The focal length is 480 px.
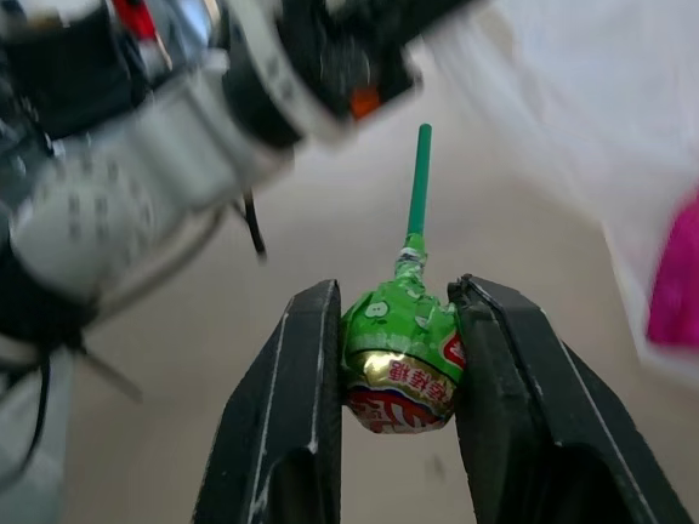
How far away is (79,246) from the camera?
0.651 ft

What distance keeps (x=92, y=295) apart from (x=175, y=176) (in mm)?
72

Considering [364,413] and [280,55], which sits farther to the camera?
[280,55]

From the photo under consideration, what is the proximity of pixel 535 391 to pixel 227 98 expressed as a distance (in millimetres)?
163

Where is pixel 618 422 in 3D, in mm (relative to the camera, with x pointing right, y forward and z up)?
(34, 60, -20)

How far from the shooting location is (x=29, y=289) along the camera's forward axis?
0.678 ft

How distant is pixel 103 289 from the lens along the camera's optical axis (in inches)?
8.68

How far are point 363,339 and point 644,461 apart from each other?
4.2cm

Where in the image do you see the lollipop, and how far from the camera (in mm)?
[403,353], 77 mm

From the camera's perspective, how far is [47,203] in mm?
194

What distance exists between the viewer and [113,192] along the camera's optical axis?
195 millimetres

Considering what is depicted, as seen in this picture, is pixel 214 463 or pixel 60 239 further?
pixel 60 239

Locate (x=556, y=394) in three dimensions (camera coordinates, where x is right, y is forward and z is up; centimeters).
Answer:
(2.7, 6.2, -1.7)

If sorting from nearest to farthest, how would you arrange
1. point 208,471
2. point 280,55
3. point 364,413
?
point 208,471
point 364,413
point 280,55

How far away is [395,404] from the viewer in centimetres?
7.8

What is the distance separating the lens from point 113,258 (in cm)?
20.6

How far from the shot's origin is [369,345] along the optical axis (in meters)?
0.079

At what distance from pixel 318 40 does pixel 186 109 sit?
6.5cm
